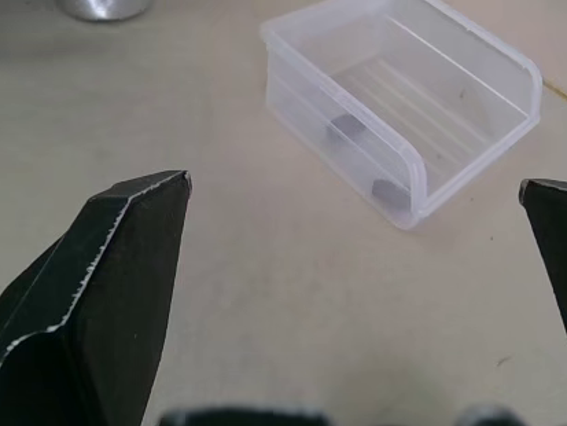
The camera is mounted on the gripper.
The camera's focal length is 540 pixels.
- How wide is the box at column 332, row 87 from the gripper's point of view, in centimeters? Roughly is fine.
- 11 cm, roughly.
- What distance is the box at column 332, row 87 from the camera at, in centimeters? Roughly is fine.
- Estimated at 23 cm.
